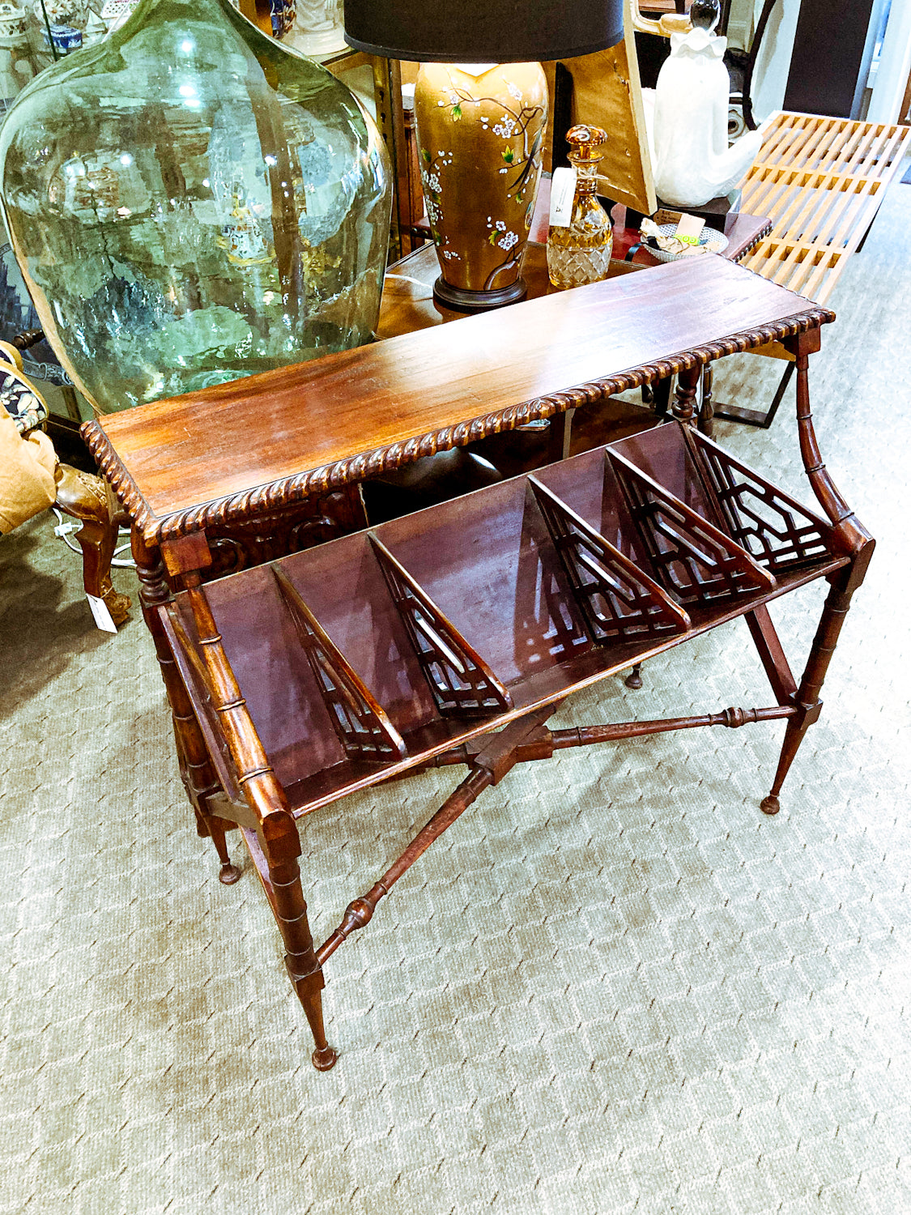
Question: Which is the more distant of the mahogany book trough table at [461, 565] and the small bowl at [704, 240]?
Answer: That's the small bowl.

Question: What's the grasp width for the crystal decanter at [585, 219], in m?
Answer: It measures about 0.085 m.

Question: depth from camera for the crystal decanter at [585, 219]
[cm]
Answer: 198.4 cm.

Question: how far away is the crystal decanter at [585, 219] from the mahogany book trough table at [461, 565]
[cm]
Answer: Around 54.0 cm, point to point.

